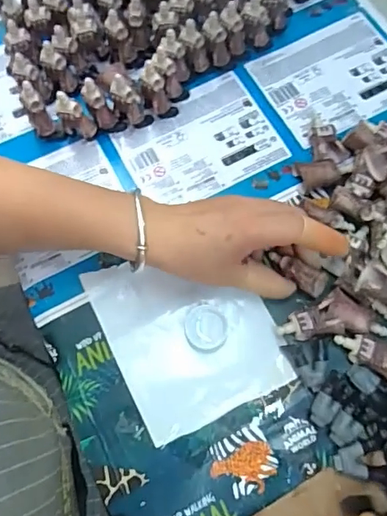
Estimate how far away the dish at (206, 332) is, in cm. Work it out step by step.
Endpoints: (206, 304), (206, 353)
Physical size ≈ 3.9 cm
Size in pixels = 353 - 304 = 49 px
Focal length ≈ 480 px
Depth = focal length · physical size / size in pixels = 480 · 3.9 / 49 = 38.2 cm
